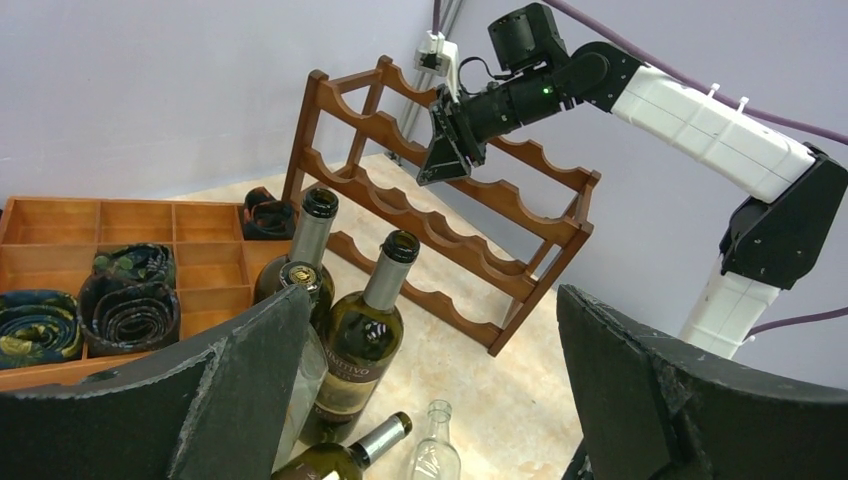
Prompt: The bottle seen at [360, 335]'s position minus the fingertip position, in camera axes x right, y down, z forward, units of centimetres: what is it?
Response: [-6.1, 6.3, 22.3]

